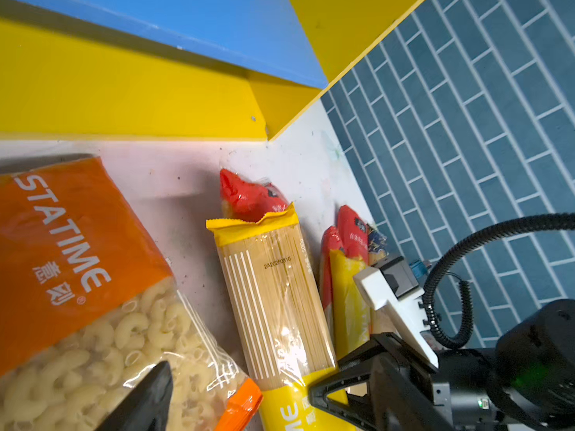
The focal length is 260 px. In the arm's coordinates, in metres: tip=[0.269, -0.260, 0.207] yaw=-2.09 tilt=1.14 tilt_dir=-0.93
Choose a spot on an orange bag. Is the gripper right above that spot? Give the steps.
Orange bag: pixel (31, 251)
Going straight down, the gripper lands at: (111, 378)
Gap right in the picture ≈ -0.081 m
Gap up in the picture ≈ 0.064 m
Picture right, in the arm's axes = (cos(yaw), sin(yaw)) = (cos(-2.09), sin(-2.09)) = (-0.496, -0.868)
Picture up, in the arm's axes = (-sin(yaw), cos(yaw)) = (0.868, -0.496)
Move = gap right * picture right + gap up * picture up = -0.081 * (-0.496, -0.868) + 0.064 * (0.868, -0.496) = (0.096, 0.039) m
Target = tip + move = (0.269, -0.260) + (0.096, 0.039) = (0.365, -0.221) m
Length of the move = sqrt(0.096^2 + 0.039^2) = 0.104 m
Lined up (within 0.02 m)? 0.104 >= 0.02, so no
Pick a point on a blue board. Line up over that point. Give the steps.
Blue board: pixel (215, 10)
Going straight down, the gripper lands at: (111, 378)
Gap right in the picture ≈ -0.021 m, ignoring height (the point only appears right of the landing spot because of the viewpoint)
Gap up in the picture ≈ 0.295 m
Picture right, in the arm's axes = (cos(yaw), sin(yaw)) = (cos(-2.09), sin(-2.09)) = (-0.496, -0.868)
Picture up, in the arm's axes = (-sin(yaw), cos(yaw)) = (0.868, -0.496)
Move = gap right * picture right + gap up * picture up = -0.021 * (-0.496, -0.868) + 0.295 * (0.868, -0.496) = (0.266, -0.128) m
Target = tip + move = (0.269, -0.260) + (0.266, -0.128) = (0.535, -0.388) m
Length of the move = sqrt(0.266^2 + (-0.128)^2) = 0.295 m
Lined up before the move (within 0.02 m)? 0.295 >= 0.02, so no
